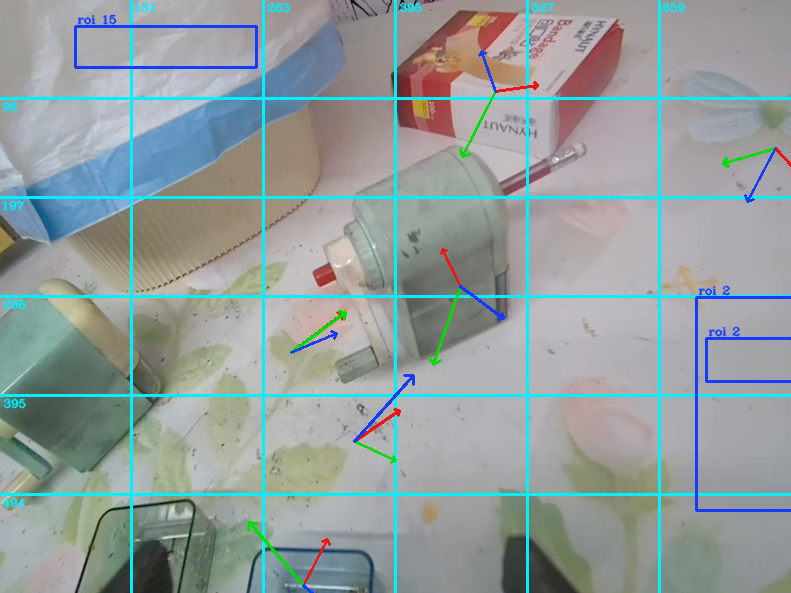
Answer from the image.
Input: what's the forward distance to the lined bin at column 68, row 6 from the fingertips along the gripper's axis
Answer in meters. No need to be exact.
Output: 0.17 m or so.
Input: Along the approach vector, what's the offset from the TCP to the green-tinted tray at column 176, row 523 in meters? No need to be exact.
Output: The green-tinted tray at column 176, row 523: 0.10 m.
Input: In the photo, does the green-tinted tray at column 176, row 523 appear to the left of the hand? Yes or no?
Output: yes
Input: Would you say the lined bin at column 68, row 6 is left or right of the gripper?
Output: Confirmed: left.
